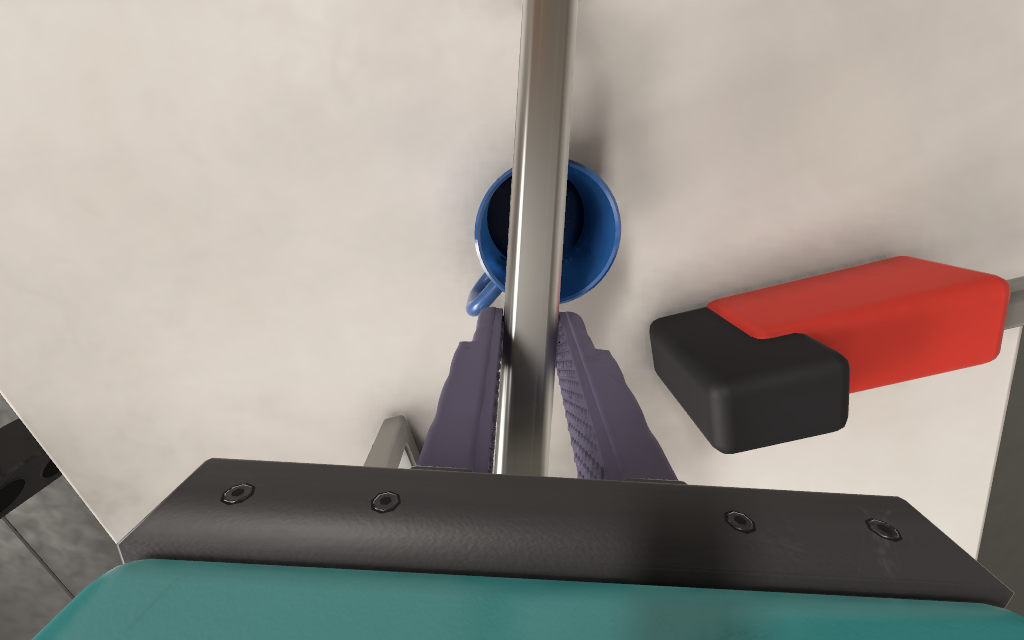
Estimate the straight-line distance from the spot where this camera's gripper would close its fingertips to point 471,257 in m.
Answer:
0.16

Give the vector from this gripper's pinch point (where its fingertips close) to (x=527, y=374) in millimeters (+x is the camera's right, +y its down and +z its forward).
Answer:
(-1, 19, -16)

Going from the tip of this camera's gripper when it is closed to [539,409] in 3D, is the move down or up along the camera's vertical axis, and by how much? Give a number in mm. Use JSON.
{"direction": "down", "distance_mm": 35}

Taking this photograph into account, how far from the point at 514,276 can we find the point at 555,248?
0.02m

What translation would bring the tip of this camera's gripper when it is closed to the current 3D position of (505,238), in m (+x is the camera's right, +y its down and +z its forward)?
(-0.014, -0.073, 0.136)

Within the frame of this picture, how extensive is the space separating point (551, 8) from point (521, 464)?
20.9cm

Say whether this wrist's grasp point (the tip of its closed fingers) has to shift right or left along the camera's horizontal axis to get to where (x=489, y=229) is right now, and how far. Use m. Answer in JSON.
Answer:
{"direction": "left", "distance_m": 0.027}

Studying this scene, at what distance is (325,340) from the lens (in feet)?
1.24

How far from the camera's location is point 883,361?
0.30m

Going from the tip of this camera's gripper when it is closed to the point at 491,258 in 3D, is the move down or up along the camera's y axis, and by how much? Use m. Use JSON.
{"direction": "up", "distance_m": 0.049}

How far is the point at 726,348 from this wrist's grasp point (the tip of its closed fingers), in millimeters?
168

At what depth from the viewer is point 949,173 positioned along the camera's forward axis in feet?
1.13

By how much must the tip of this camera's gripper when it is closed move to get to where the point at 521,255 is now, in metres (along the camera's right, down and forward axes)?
(-0.004, -0.036, -0.016)

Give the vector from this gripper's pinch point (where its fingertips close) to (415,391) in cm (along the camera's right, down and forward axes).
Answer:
(-10.0, 6.2, 18.9)

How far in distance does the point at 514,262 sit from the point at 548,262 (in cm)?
1.6

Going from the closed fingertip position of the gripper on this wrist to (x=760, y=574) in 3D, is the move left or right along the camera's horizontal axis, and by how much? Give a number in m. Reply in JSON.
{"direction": "right", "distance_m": 0.027}

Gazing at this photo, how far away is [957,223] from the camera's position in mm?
358

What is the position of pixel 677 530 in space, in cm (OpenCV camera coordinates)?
(2.6, 3.4, 6.7)

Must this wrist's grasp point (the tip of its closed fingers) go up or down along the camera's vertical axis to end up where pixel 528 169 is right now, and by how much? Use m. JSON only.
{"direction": "up", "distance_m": 0.075}

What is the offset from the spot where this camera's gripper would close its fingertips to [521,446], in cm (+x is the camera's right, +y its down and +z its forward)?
(-0.4, 5.2, -1.5)
